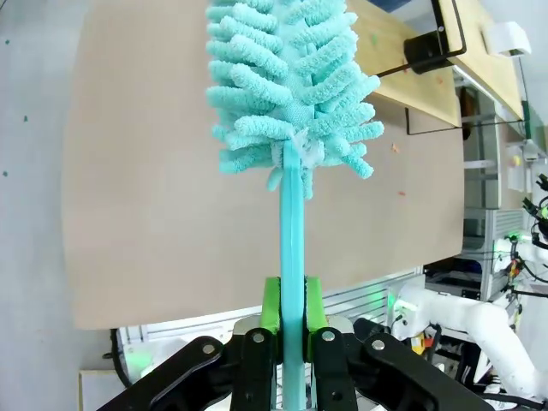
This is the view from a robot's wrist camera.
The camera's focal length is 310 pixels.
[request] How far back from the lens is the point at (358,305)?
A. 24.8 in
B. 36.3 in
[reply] B.
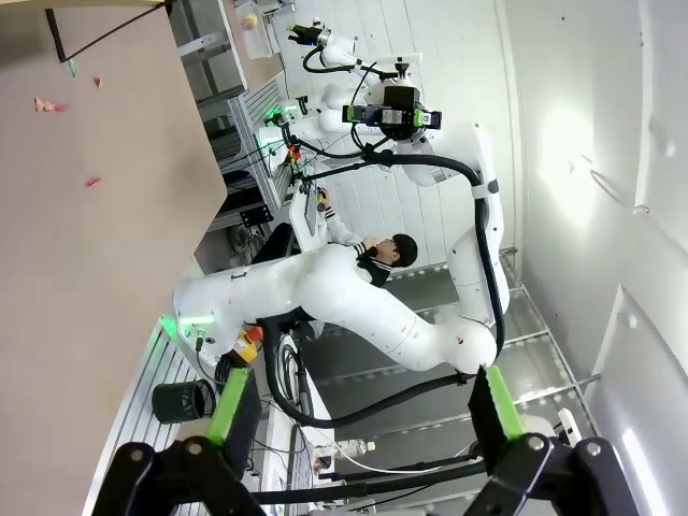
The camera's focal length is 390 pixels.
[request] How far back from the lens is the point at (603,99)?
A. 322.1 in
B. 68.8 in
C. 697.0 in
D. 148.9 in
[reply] B.
